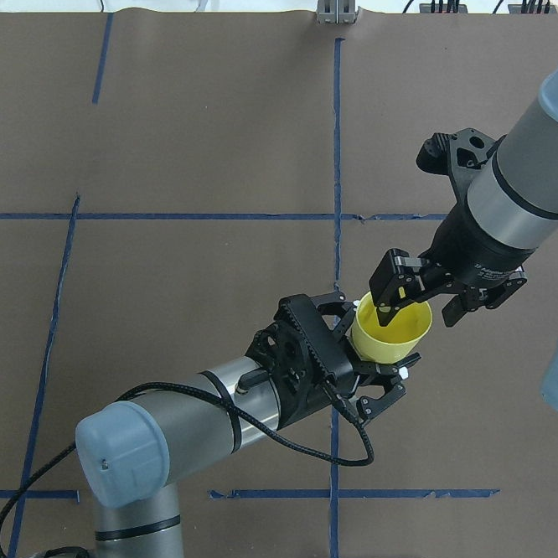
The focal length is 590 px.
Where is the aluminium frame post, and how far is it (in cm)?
(335, 4), 99.0 cm
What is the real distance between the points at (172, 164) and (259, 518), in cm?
54.9
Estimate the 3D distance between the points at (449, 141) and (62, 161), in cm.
68.9
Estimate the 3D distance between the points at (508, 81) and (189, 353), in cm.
68.1
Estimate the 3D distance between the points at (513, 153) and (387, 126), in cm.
57.3
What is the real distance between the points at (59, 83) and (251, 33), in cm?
33.3
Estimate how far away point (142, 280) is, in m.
0.858
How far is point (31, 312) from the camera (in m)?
0.836
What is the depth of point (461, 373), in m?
0.815
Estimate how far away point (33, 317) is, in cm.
83.3
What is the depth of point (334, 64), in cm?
99.9
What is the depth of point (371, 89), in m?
0.982
